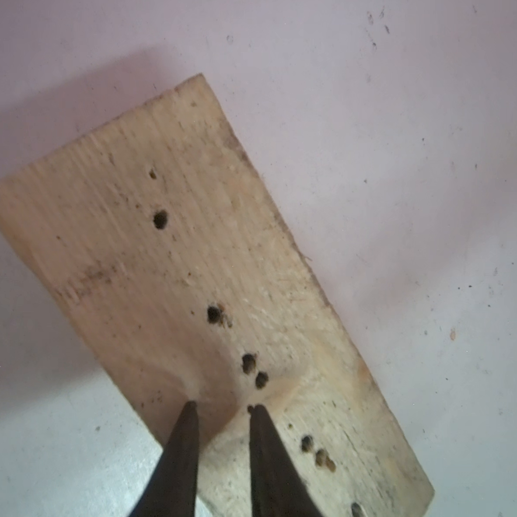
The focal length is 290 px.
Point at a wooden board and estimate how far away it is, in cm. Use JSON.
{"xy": [133, 279], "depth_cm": 9.5}
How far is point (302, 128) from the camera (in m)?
0.161
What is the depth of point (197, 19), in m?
0.143
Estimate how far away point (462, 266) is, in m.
0.204
